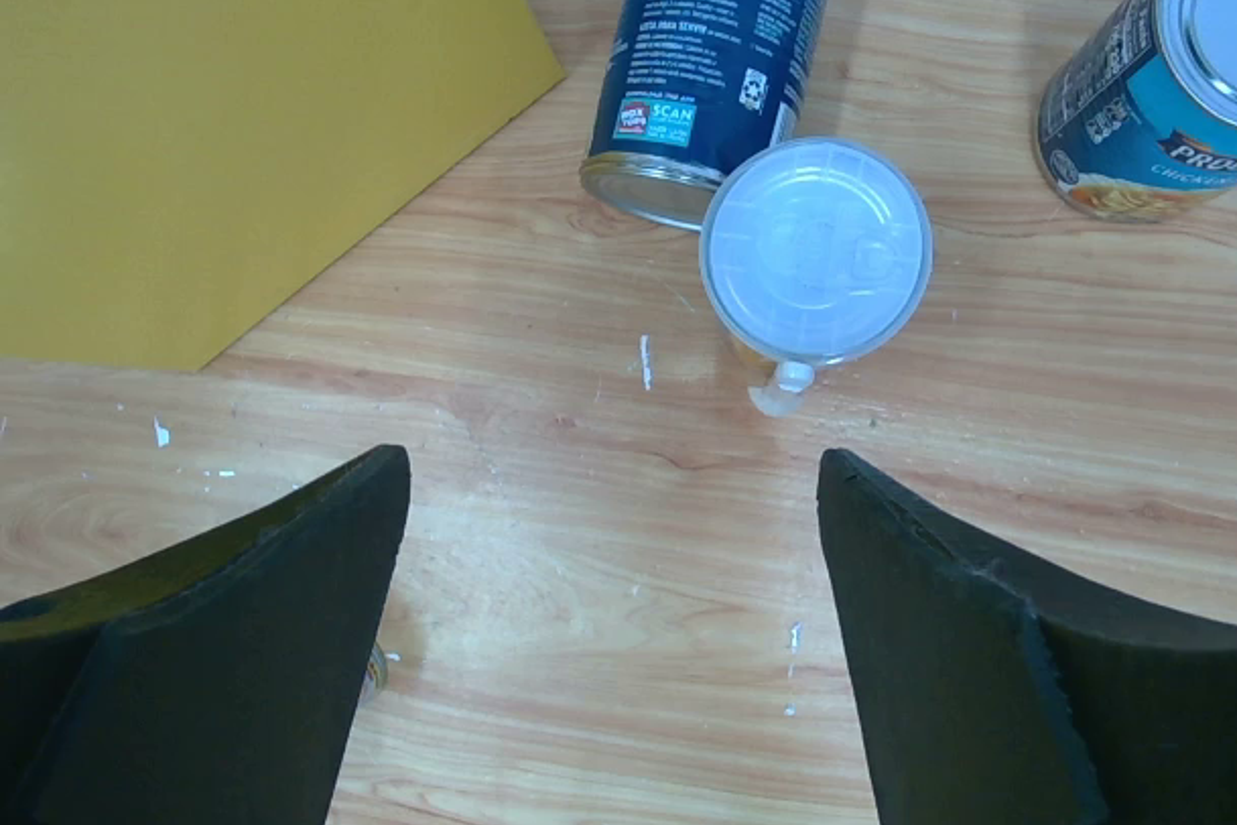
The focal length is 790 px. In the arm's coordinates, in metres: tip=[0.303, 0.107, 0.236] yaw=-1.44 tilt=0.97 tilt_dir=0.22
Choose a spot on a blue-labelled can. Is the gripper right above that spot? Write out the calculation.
Blue-labelled can: at (720, 25)
Spot straight below the gripper: (688, 453)
Gap right in the image: about 0.018 m
Gap up in the image: about 0.161 m
Image right, in the arm's axes = (cos(yaw), sin(yaw)) = (cos(-1.44), sin(-1.44)) = (0.130, -0.991)
Image up, in the arm's axes = (-sin(yaw), cos(yaw)) = (0.991, 0.130)
Move = gap right * image right + gap up * image up = 0.018 * (0.130, -0.991) + 0.161 * (0.991, 0.130) = (0.162, 0.003) m
Target = tip + move = (0.303, 0.107) + (0.162, 0.003) = (0.465, 0.110) m
Length of the move = sqrt(0.162^2 + 0.003^2) = 0.162 m
Lined up (within 0.02 m)? 0.162 >= 0.02, so no
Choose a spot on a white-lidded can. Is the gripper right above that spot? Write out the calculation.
White-lidded can: at (815, 238)
Spot straight below the gripper: (688, 453)
Gap right in the image: about 0.046 m
Gap up in the image: about 0.064 m
Image right, in the arm's axes = (cos(yaw), sin(yaw)) = (cos(-1.44), sin(-1.44)) = (0.130, -0.991)
Image up, in the arm's axes = (-sin(yaw), cos(yaw)) = (0.991, 0.130)
Move = gap right * image right + gap up * image up = 0.046 * (0.130, -0.991) + 0.064 * (0.991, 0.130) = (0.069, -0.037) m
Target = tip + move = (0.303, 0.107) + (0.069, -0.037) = (0.372, 0.070) m
Length of the move = sqrt(0.069^2 + (-0.037)^2) = 0.078 m
Lined up (within 0.02 m)? 0.078 >= 0.02, so no
